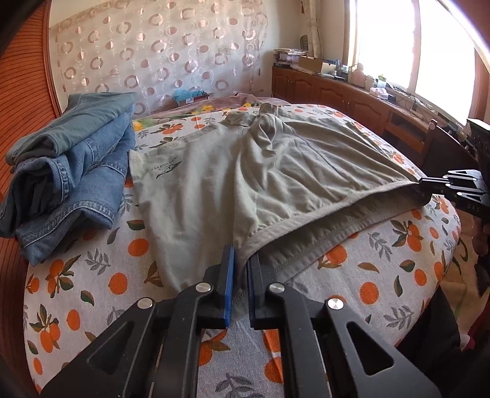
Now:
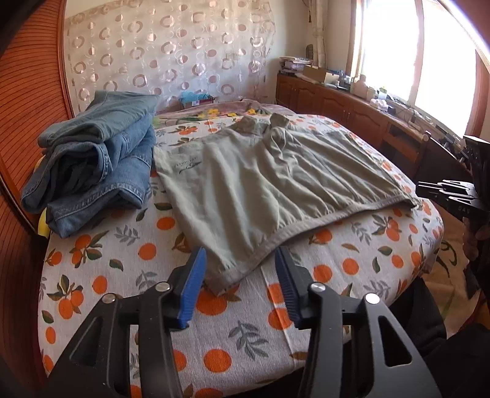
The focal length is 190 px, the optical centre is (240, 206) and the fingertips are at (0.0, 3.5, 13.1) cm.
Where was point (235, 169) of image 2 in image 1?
[220, 168]
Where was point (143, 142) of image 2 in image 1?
[117, 147]
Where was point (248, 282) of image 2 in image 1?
[239, 326]
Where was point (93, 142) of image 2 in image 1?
[48, 156]
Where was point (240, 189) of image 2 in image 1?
[223, 191]
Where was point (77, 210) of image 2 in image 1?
[43, 235]
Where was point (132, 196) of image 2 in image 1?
[97, 215]
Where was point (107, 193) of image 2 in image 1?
[69, 214]
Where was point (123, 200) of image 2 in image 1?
[91, 221]
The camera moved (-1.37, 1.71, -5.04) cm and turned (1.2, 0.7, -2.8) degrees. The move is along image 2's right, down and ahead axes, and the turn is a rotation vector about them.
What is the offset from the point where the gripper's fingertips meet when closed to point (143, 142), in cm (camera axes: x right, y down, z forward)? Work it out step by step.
In image 1: (117, 147)
Lens distortion: too large to triangulate
Depth by eye: about 28.0 cm
Right of the camera: about -16.6 cm
Down from the camera: about -10.9 cm
From the fingertips = (right, down, depth) - fingertips = (-16.6, -10.9, 28.0) - (0.0, 3.5, 13.1) = (-16.6, -14.4, 14.9) cm
Between the fingers? no
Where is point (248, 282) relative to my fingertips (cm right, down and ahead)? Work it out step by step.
In image 1: (239, 326)
Lens distortion: too large to triangulate
Depth by eye: about 16.1 cm
Right of the camera: about 0.7 cm
Down from the camera: about 6.8 cm
From the fingertips = (right, down, depth) - fingertips = (0.7, 6.8, 16.1) - (0.0, 3.5, 13.1) = (0.7, 3.3, 3.0) cm
Between the fingers? no
